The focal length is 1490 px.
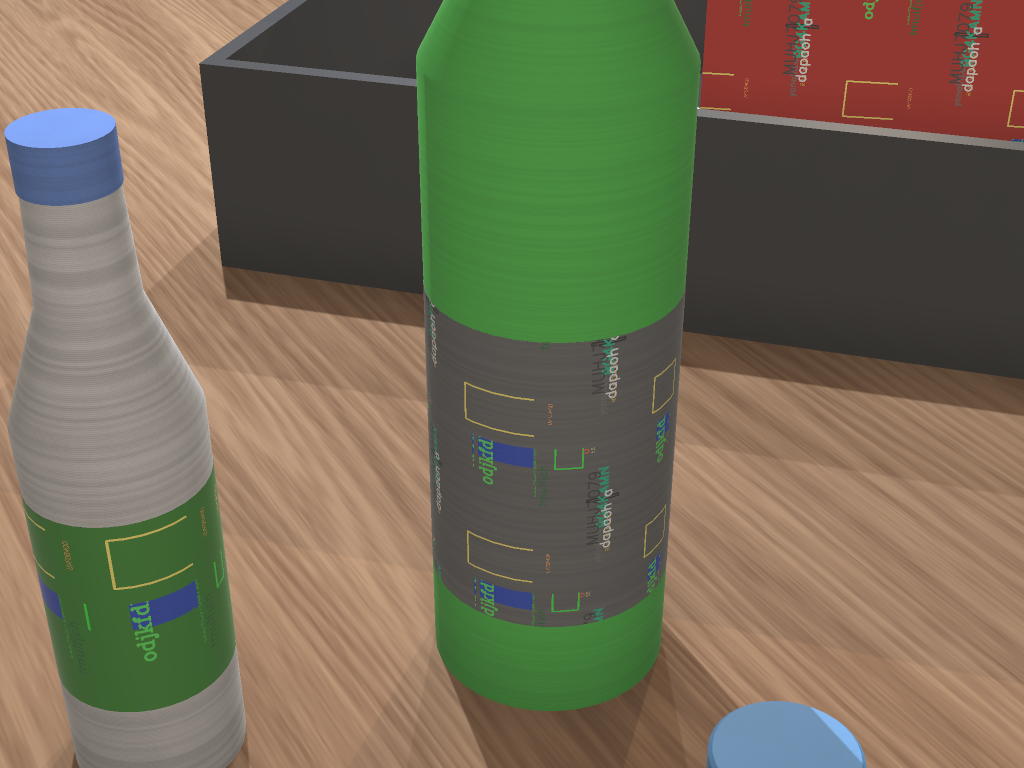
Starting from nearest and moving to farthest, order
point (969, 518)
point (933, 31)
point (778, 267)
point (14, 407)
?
point (14, 407) < point (969, 518) < point (778, 267) < point (933, 31)

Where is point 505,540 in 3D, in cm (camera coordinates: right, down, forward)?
(-0.2, 5.3, 50.8)

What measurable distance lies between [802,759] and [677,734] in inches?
2.58

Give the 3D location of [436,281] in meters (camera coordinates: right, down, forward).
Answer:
(-0.024, -0.033, 0.478)

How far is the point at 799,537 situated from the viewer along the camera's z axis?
2.079ft

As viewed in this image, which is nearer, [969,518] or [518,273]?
[518,273]

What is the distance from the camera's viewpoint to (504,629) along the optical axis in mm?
528

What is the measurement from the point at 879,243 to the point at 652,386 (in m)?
0.286

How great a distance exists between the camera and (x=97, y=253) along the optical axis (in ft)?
1.378

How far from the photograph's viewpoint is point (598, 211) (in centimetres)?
44.2

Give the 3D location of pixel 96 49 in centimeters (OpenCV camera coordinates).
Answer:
(-32.8, -26.4, 117.4)

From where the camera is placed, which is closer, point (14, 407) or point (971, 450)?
point (14, 407)

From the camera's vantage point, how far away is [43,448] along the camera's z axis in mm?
438

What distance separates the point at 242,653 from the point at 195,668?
0.082 meters

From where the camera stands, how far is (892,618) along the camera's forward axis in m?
0.589

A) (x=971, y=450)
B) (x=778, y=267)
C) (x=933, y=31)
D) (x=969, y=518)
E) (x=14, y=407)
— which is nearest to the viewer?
(x=14, y=407)

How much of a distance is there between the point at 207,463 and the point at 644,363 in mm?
143

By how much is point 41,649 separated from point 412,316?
295mm

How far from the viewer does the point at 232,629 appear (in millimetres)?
509

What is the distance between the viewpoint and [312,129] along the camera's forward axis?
78.9cm

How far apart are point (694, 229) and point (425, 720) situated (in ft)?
1.047

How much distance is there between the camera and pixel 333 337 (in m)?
0.781
